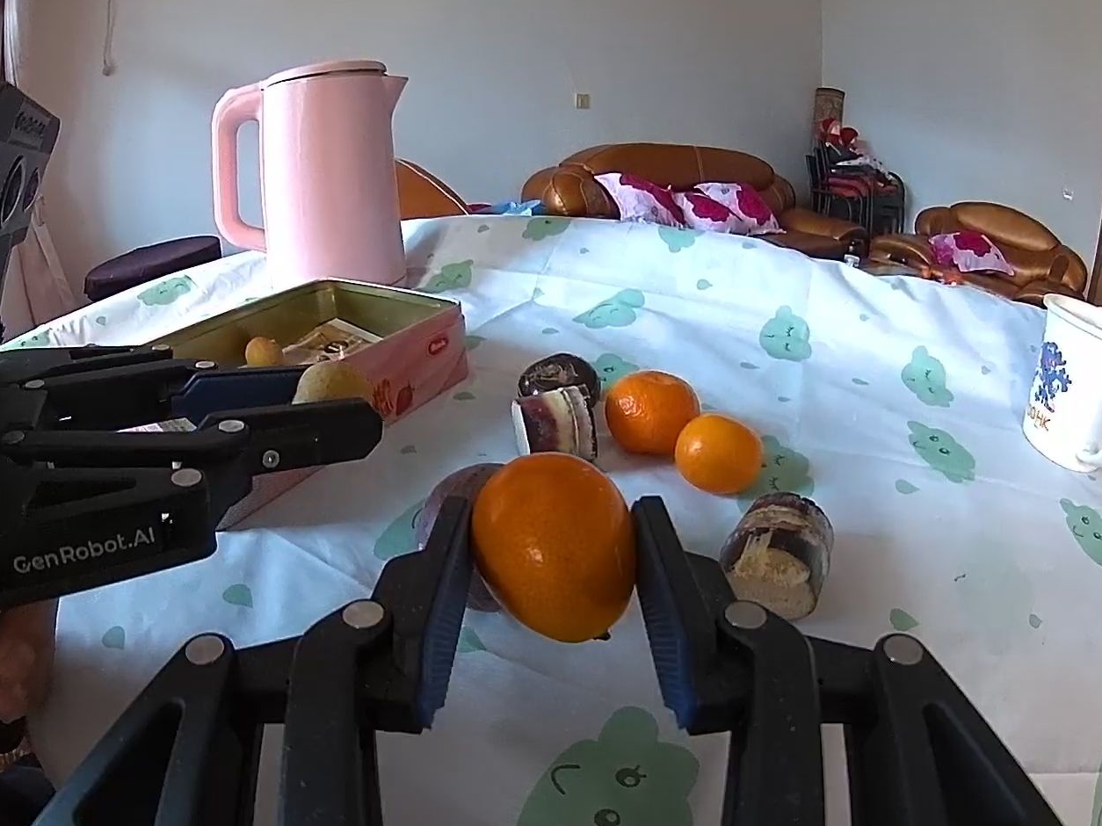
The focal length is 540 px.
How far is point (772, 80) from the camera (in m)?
3.502
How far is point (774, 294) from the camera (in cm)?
42.3
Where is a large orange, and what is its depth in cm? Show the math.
Location: (715, 451)
Opposite edges: (706, 491), (730, 418)
Span in the image = sqrt((730 - 706)^2 + (491 - 418)^2) = 77 px
True span: about 3.4 cm
Depth = focal length * true span / span in the image = 540 * 3.4 / 77 = 23.8 cm
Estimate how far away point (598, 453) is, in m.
0.265
